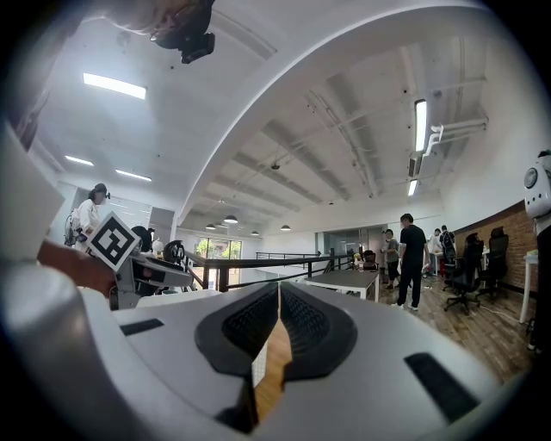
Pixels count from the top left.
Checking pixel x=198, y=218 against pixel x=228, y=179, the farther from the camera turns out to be pixel x=198, y=218.
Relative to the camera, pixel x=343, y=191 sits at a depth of 5.27 meters.
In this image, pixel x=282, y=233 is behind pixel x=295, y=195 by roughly 1.40 meters.
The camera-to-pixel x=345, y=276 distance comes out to 1.76 meters.
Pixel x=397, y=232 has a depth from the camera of 4.12 meters.
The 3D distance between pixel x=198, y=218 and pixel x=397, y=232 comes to 9.16 meters.
